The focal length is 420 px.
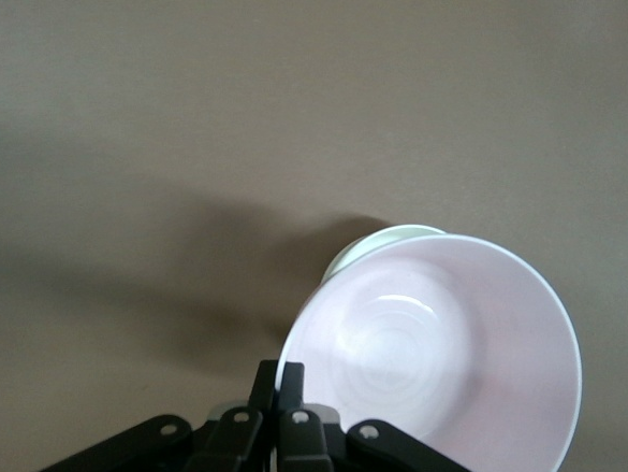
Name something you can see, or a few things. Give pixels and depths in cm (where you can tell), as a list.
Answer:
- white bowl (380, 244)
- pink bowl (439, 359): 19.5 cm

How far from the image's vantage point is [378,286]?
0.19 metres

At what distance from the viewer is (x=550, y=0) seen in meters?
0.31

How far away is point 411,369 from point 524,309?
2.31 inches

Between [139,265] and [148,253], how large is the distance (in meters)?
0.01

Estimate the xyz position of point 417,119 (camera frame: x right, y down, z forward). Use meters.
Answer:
(0.074, -0.083, 0.301)

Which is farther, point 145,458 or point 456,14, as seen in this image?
point 456,14

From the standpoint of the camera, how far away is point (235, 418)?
0.12 m

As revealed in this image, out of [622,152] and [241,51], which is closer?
[241,51]

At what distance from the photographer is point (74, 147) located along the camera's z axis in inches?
9.98

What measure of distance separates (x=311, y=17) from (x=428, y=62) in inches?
3.47

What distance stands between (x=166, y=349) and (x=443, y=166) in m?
0.24

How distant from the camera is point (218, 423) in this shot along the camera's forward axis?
115 millimetres

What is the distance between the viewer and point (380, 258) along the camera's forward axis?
181 millimetres

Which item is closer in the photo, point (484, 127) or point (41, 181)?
point (41, 181)

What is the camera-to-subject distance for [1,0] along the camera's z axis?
23.6 centimetres

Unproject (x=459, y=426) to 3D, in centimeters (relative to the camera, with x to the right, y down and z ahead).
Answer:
(6.6, 8.6, 18.7)

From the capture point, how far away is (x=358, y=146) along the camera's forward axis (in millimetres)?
294
